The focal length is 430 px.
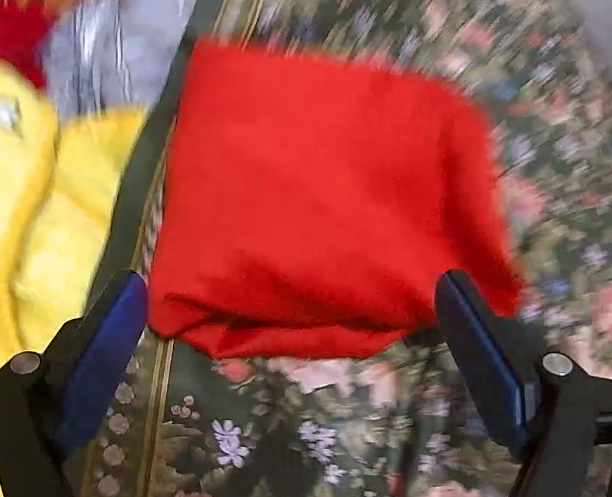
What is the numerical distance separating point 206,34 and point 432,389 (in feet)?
1.130

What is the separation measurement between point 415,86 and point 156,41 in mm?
232

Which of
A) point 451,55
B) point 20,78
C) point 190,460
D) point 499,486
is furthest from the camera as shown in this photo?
point 451,55

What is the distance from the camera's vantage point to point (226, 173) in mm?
235

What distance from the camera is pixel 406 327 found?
0.882ft

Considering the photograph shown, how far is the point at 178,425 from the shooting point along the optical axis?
0.209 metres

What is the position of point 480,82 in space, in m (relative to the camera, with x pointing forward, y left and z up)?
(0.448, -0.208, 0.186)

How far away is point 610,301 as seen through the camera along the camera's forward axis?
0.334 metres

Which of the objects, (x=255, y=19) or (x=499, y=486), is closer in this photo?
(x=499, y=486)

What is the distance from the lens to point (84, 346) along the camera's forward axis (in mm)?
81

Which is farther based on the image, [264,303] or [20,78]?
[20,78]

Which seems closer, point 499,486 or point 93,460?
point 93,460

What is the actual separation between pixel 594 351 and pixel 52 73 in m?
0.562

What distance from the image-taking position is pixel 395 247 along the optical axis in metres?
0.258

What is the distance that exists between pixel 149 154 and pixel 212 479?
226mm

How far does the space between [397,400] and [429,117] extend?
0.208 metres

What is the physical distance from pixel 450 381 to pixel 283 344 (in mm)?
123

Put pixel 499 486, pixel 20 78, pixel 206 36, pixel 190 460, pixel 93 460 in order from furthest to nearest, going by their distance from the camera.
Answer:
pixel 206 36 → pixel 20 78 → pixel 499 486 → pixel 190 460 → pixel 93 460

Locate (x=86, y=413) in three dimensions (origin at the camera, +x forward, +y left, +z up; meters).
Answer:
(0.076, 0.044, -0.036)

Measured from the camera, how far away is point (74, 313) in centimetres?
20.1

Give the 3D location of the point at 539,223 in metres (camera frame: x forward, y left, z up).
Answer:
(0.328, -0.198, 0.013)

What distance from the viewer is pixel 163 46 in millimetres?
340

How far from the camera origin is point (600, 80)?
0.533 m
